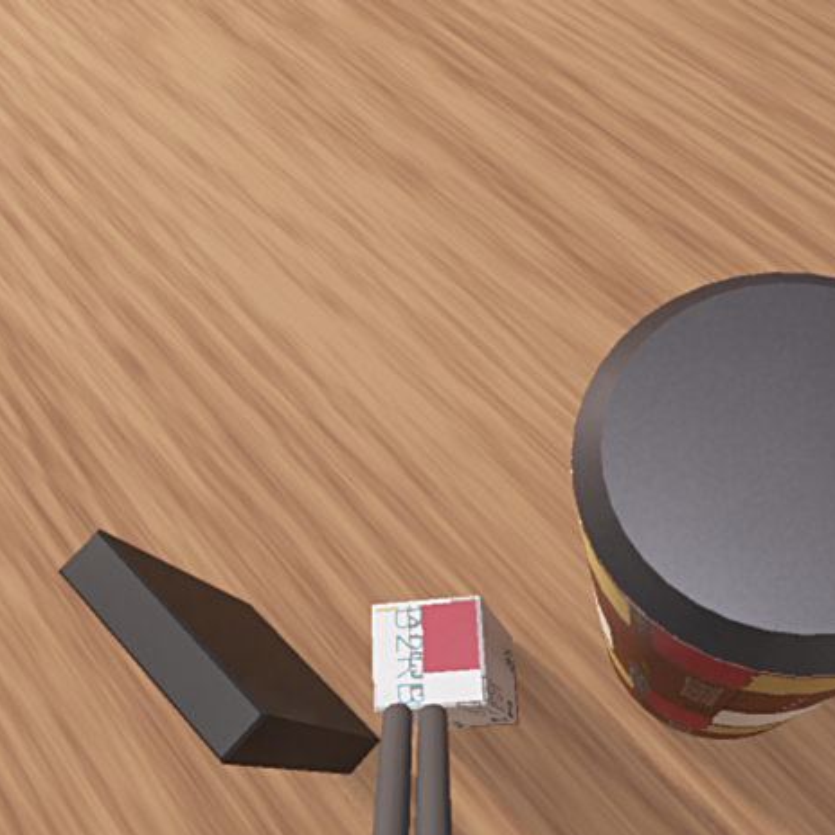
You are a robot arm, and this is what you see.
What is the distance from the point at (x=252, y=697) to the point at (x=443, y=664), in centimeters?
4.0
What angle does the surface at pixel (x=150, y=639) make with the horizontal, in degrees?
0
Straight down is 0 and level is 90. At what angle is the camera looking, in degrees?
26
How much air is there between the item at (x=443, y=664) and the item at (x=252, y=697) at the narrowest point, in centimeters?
1.3
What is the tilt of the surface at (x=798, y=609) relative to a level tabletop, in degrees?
0
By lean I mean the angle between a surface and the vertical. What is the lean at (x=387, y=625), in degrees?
90
